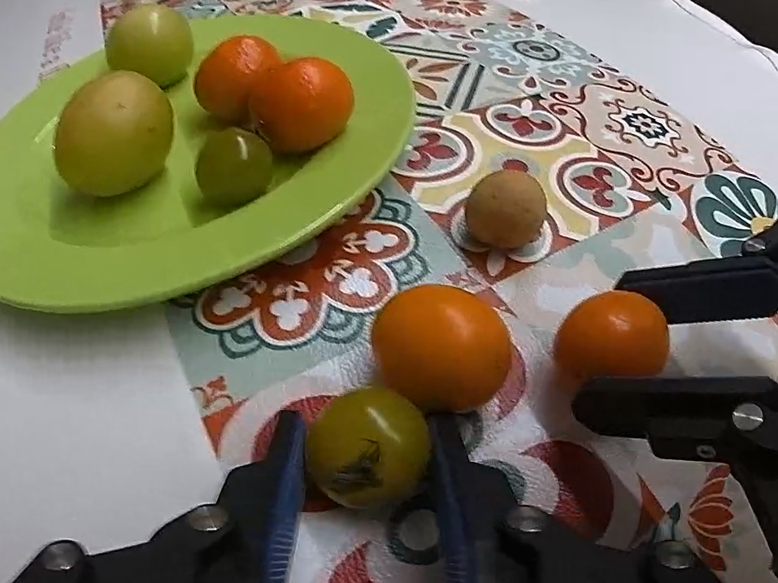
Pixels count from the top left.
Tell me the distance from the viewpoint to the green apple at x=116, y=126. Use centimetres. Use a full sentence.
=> The green apple at x=116, y=126 has a depth from the camera of 15.5 centimetres.
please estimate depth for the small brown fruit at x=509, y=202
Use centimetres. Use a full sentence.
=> From the viewpoint of this photo, the small brown fruit at x=509, y=202 is 15.5 centimetres away.
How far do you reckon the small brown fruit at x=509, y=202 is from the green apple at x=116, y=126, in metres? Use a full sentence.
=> In the real scene, the small brown fruit at x=509, y=202 and the green apple at x=116, y=126 are separated by 0.138 metres, point to point.
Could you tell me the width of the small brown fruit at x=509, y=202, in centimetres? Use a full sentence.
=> The true width of the small brown fruit at x=509, y=202 is 2.6 centimetres.
